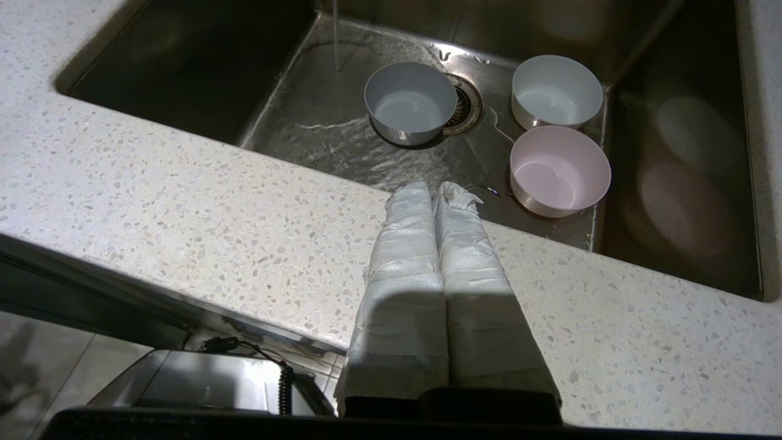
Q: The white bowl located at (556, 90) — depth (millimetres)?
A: 565 mm.
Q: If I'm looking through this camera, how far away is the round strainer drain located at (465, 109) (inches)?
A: 22.2 in.
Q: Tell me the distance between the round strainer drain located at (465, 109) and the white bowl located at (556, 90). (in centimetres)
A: 13.4 cm.
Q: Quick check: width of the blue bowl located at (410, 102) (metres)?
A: 0.119 m.
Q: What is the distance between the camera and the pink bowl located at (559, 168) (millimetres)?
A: 508 mm.
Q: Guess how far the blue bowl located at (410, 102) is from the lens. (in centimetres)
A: 55.2 cm.
